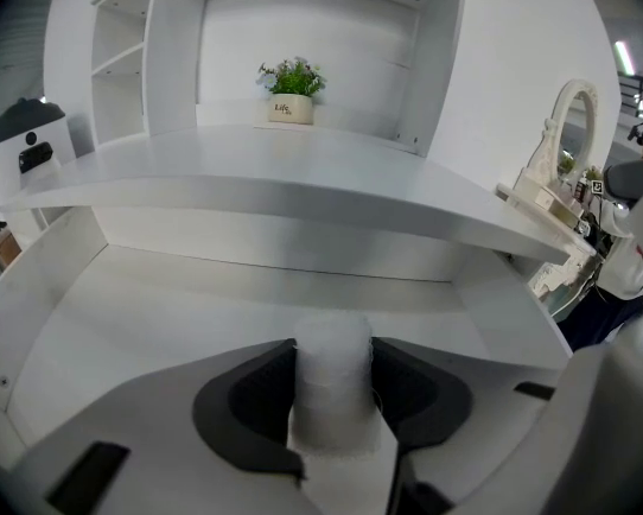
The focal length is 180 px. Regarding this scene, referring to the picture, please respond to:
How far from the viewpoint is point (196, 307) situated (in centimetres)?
15.5

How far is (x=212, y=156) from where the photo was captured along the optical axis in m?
0.095

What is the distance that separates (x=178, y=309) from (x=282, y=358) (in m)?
0.141

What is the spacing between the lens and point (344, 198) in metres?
0.069

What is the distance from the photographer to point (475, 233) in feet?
0.254

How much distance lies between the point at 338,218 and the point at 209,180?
57 mm

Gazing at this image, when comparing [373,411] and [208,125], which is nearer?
[373,411]

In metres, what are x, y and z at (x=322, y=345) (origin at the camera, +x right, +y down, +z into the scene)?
(0.000, 0.045, 0.086)

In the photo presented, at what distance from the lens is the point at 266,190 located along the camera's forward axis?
6.8 centimetres

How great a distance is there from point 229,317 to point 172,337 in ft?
0.185

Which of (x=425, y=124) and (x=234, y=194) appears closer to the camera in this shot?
(x=234, y=194)

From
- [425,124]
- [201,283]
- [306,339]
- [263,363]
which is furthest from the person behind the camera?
[425,124]

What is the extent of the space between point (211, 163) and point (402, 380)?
138 millimetres

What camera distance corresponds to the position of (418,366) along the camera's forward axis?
0.060m

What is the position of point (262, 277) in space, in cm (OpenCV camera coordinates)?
(-6.7, 2.2, 19.9)

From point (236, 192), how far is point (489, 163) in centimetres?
63.1

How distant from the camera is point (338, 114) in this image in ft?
1.556

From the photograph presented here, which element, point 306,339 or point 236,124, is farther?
point 236,124

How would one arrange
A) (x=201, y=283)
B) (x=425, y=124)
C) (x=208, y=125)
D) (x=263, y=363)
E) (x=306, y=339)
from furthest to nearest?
(x=208, y=125)
(x=425, y=124)
(x=201, y=283)
(x=306, y=339)
(x=263, y=363)

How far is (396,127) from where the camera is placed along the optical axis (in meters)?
0.486

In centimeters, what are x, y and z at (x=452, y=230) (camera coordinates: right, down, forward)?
(6.6, -1.3, 7.7)

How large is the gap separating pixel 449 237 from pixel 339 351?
0.081 meters

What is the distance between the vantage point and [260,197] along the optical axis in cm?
6.9
